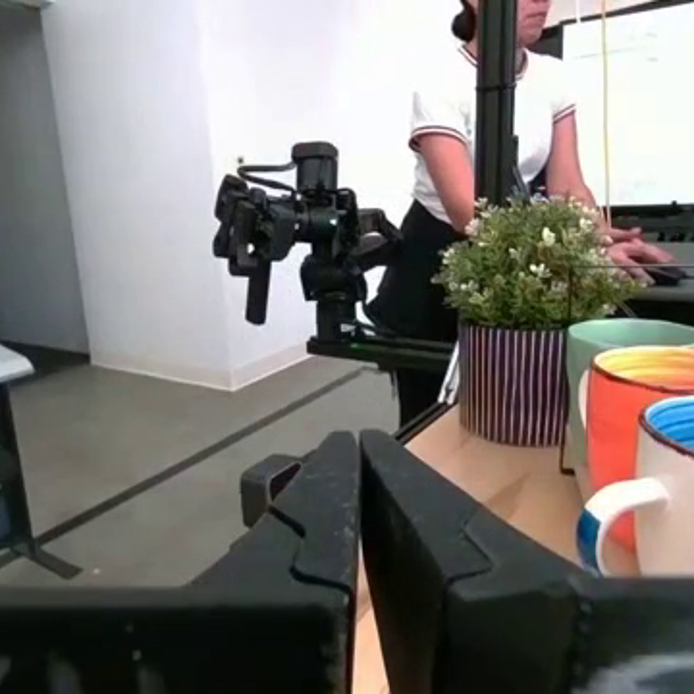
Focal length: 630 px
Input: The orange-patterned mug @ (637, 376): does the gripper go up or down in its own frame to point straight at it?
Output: It's down.
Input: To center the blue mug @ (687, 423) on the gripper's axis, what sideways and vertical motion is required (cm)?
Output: Shift 17.0 cm to the right and 7.8 cm down.
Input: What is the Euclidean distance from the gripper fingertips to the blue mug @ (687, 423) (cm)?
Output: roughly 24.9 cm
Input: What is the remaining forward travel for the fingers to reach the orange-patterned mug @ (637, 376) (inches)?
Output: 8.8 in or so.
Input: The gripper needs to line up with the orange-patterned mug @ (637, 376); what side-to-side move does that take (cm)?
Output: My estimate is 17.7 cm to the right.
